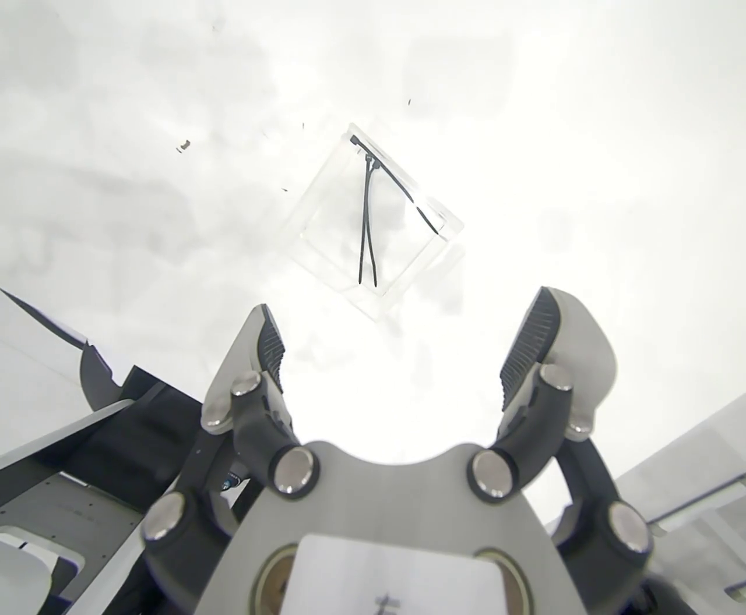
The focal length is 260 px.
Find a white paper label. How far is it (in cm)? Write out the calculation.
Location: (338, 575)
Opposite edges: (291, 574), (501, 574)
Apparent size = 501 - 291 = 210 px
Actual size ~ 3.8 cm
Depth = focal length * actual size / apparent size = 260 * 3.8 / 210 = 4.7 cm
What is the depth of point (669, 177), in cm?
19.2
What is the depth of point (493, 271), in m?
0.220
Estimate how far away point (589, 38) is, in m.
0.169
